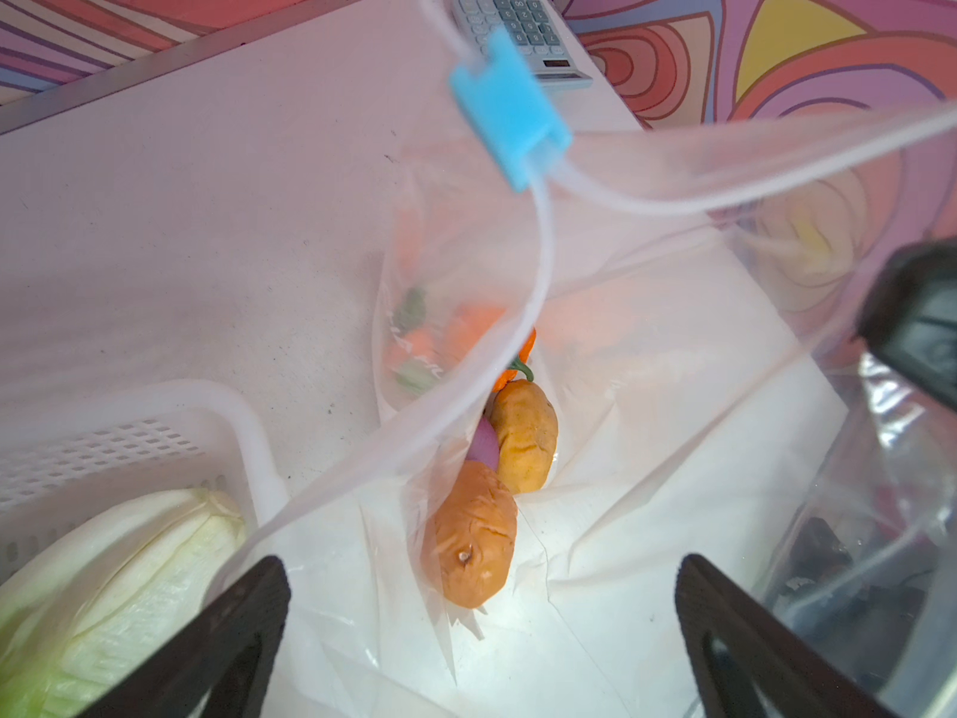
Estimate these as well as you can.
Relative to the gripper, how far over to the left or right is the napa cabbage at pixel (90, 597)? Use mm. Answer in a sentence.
The horizontal offset in the image from the tool tip to the napa cabbage at pixel (90, 597) is 185 millimeters left.

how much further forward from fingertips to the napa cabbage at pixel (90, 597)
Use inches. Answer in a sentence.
Along the tool axis, the napa cabbage at pixel (90, 597) sits beyond the tool tip by 2.5 inches.

